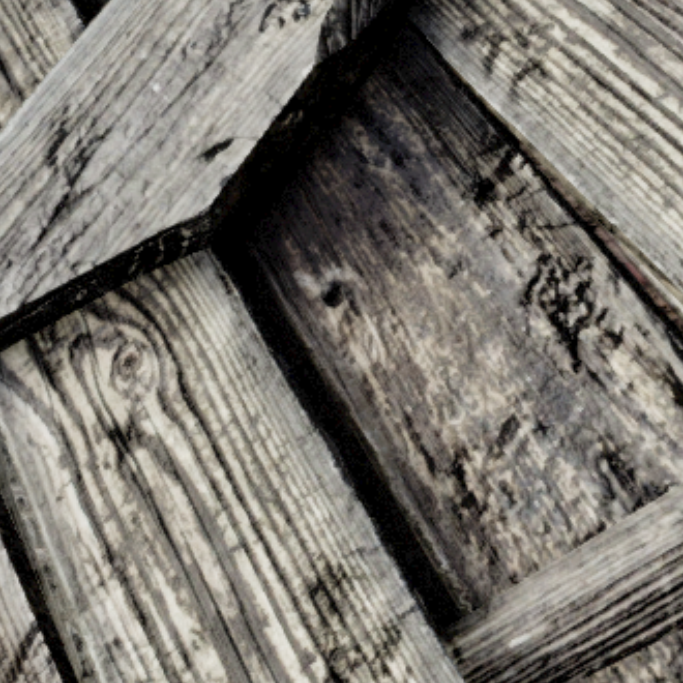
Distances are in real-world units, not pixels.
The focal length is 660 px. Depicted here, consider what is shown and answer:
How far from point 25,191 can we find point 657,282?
3.42 ft

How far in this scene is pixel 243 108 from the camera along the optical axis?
105 centimetres

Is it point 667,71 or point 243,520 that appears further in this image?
point 667,71

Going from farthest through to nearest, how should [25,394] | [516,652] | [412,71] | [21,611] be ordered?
[412,71], [25,394], [21,611], [516,652]

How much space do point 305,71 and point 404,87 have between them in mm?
210

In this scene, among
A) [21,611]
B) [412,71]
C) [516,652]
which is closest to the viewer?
[516,652]

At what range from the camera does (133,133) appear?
1.09 meters

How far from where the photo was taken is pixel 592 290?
106cm

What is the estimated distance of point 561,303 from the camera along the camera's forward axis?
3.48 ft

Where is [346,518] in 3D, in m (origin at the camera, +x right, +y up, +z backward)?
(0.00, -0.25, -0.97)

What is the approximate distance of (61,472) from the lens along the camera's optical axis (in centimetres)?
105

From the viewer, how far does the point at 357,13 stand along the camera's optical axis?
3.60 ft

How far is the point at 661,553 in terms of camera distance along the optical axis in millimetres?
959

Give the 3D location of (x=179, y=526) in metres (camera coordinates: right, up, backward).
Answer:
(-0.25, -0.28, -1.00)

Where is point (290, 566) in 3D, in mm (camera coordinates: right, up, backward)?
(-79, -316, -971)

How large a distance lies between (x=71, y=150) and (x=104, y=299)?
287mm

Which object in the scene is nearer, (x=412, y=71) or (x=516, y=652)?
(x=516, y=652)

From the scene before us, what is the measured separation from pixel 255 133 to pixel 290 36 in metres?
0.19

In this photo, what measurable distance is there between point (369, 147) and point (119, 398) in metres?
0.61

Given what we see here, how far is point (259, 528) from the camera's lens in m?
0.99

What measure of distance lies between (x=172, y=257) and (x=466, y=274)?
48cm

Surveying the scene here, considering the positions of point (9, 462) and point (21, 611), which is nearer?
point (21, 611)

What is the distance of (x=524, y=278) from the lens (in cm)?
108
